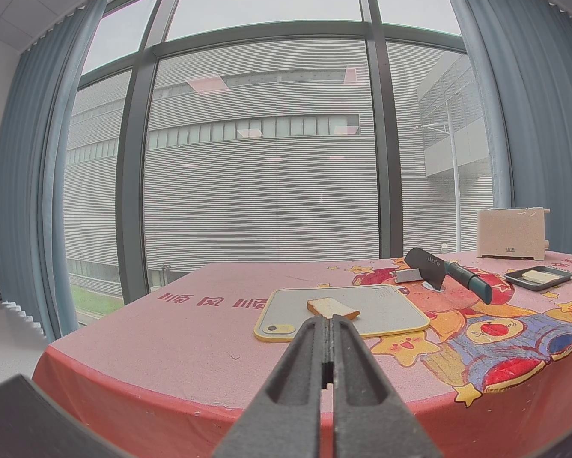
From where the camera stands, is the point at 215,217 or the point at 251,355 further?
the point at 215,217

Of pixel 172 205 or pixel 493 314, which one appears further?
pixel 172 205

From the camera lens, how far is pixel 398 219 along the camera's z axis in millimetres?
972

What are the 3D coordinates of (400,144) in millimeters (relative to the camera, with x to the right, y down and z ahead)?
(567, -424, 992)

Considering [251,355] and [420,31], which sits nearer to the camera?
[251,355]

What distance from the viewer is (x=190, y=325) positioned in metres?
0.345

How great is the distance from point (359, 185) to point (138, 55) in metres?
1.554

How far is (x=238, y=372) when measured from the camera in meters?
0.233

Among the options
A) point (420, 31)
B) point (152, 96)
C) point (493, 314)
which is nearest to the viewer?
point (493, 314)

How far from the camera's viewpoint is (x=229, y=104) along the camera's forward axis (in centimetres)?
110.1

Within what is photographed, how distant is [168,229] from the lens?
122.5 centimetres

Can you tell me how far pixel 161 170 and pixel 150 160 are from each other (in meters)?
0.114

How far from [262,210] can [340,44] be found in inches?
39.95

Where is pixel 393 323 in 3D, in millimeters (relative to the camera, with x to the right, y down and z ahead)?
(153, 142, 296)

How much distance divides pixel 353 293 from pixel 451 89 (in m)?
1.280

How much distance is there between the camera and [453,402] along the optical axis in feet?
0.455

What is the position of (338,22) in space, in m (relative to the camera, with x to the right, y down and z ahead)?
(0.249, -1.146, 0.936)

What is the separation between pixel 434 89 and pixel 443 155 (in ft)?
1.276

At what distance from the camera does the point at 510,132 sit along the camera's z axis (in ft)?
2.367

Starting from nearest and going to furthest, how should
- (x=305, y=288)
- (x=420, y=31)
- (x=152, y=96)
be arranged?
1. (x=305, y=288)
2. (x=420, y=31)
3. (x=152, y=96)

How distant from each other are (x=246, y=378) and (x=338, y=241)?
91.4cm

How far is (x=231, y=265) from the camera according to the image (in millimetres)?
748

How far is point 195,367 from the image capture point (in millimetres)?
240
